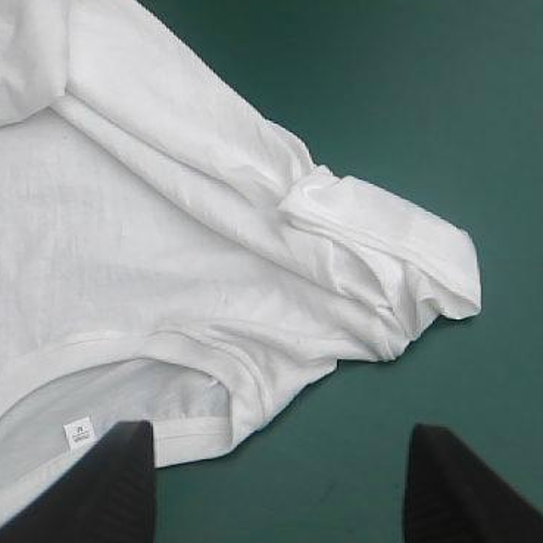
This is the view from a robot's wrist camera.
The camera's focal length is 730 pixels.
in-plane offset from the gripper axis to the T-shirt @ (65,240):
Left by 0.139 meters, down by 0.071 meters.
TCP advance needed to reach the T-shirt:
0.358 meters.
